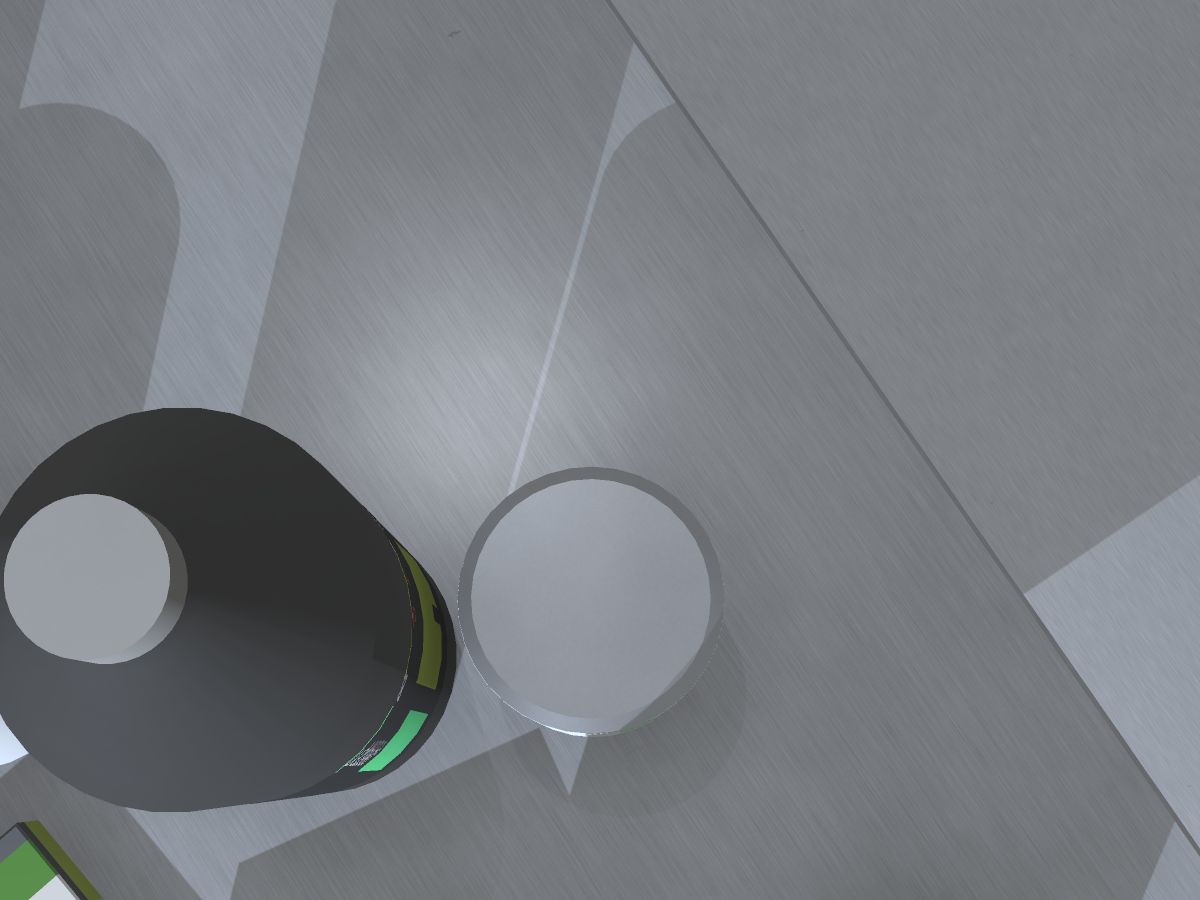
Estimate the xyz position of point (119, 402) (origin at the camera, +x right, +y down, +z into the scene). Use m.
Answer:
(-0.160, -0.016, 0.698)

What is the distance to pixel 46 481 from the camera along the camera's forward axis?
0.444 m

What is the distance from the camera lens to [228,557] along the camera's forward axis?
0.413 metres

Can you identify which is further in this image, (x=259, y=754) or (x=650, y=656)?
(x=650, y=656)

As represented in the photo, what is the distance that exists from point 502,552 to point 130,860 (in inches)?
7.43

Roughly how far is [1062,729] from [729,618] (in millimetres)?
114

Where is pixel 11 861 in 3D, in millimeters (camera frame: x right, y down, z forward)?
(-182, 127, 651)

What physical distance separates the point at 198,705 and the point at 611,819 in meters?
0.282

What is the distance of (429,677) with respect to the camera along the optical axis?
0.596 m

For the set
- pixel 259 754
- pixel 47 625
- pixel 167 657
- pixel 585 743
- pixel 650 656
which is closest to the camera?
pixel 47 625

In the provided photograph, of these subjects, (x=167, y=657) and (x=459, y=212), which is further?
(x=459, y=212)

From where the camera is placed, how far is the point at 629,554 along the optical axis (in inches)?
22.83

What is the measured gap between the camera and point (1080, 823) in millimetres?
677

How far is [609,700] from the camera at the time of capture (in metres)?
0.574

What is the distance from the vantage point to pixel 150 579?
378mm

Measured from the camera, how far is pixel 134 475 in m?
0.422

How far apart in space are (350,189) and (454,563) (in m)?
0.132
